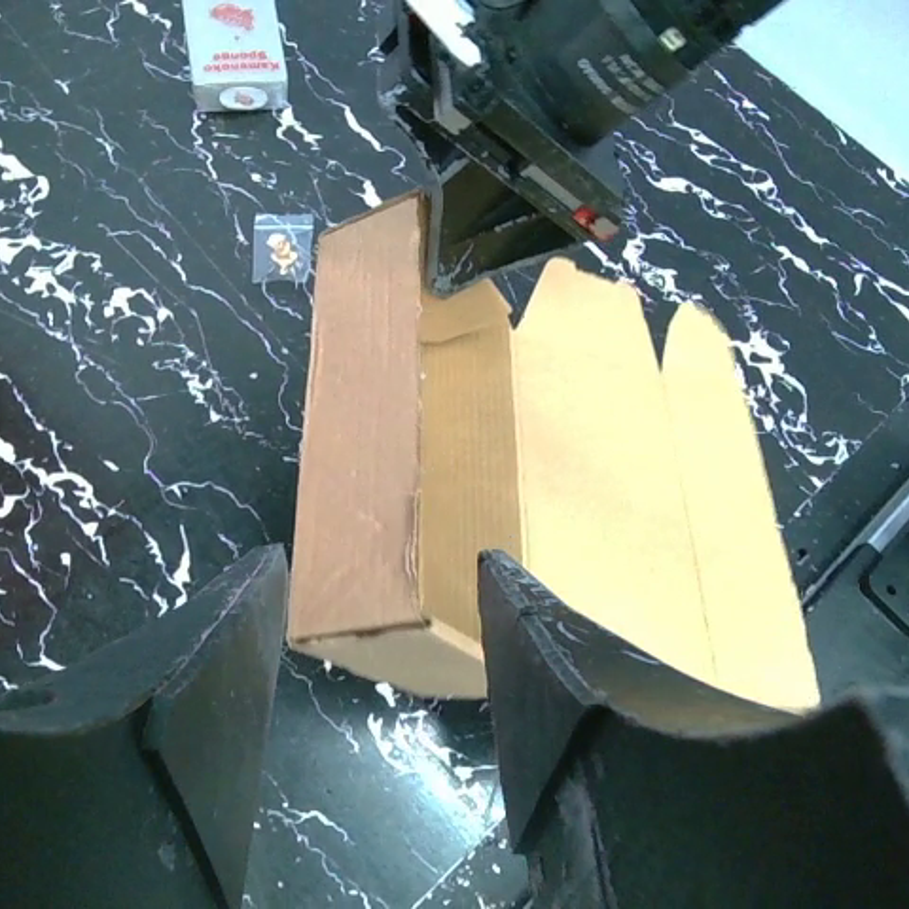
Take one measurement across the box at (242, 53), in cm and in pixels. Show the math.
Physical size ~ 6.9 cm
Edges: (189, 57), (283, 51)
Apparent size = sqrt((283 - 189)**2 + (57 - 51)**2) = 94 px
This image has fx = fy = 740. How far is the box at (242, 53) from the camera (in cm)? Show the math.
Depth = focal length * physical size / apparent size = 740 * 6.9 / 94 = 54.3 cm
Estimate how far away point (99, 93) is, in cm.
54.3
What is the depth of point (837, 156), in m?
0.612
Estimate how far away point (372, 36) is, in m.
0.599
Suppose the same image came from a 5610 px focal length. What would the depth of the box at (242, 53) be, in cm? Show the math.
Depth = focal length * physical size / apparent size = 5610 * 6.9 / 94 = 411.8 cm
